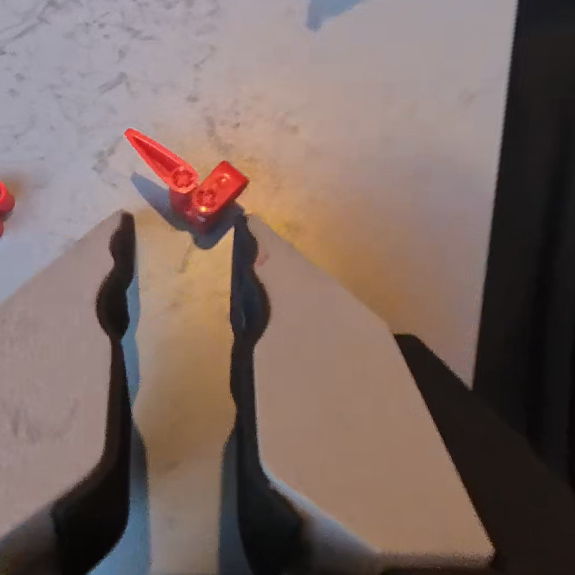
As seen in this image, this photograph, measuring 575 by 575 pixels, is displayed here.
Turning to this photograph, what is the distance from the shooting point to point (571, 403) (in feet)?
0.781

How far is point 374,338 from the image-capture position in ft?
0.322

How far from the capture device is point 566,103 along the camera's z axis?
271 millimetres

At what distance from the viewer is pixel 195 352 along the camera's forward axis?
14.7cm

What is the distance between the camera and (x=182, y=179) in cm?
14.1

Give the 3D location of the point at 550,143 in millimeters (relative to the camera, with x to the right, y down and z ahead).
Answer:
(107, -62, 266)

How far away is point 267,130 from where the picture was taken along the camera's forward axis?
0.163 metres

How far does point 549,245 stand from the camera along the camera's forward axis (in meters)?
0.257

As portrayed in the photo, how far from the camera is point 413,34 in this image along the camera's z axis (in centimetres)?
17.5

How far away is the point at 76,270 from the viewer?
103 mm
